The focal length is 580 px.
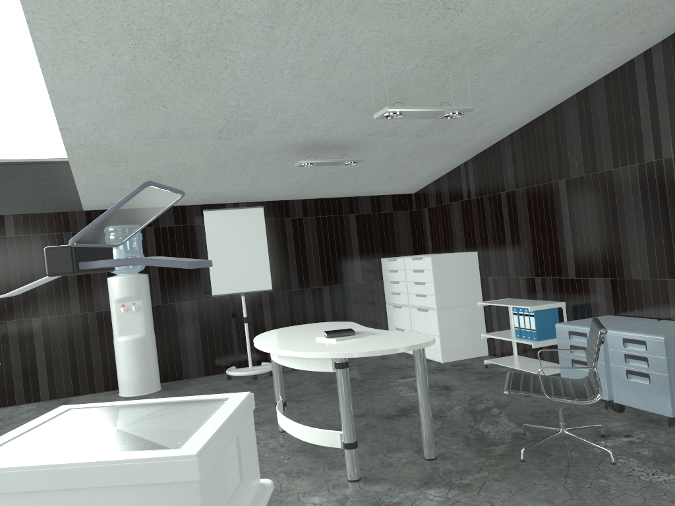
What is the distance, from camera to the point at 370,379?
19.1 feet

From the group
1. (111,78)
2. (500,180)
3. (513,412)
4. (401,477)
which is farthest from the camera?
(500,180)

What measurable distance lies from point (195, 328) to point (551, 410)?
4.01 meters

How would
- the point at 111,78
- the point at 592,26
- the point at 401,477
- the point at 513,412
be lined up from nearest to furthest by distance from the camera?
the point at 401,477 → the point at 111,78 → the point at 592,26 → the point at 513,412

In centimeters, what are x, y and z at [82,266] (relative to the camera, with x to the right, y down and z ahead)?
(-57, 3, 131)

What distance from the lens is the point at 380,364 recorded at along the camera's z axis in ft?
21.6

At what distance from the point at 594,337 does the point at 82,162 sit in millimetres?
4122

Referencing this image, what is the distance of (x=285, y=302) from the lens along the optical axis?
23.2 feet

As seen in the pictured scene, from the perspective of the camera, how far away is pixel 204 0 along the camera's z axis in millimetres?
2953

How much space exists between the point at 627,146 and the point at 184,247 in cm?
461

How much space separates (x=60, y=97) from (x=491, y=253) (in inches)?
172

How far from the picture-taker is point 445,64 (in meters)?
4.06

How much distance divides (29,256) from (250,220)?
7.63ft

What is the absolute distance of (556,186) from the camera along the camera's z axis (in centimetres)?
525

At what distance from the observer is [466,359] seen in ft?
21.1

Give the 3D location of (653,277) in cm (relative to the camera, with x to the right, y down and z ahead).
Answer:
(237, 18, 438)

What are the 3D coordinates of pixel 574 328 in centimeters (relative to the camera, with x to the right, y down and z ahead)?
(179, 57, 441)

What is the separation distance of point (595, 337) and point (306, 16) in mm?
2429

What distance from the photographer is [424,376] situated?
3.51 m

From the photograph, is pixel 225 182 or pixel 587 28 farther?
pixel 225 182

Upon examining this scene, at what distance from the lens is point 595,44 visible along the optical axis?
408cm

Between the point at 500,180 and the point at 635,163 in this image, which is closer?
the point at 635,163
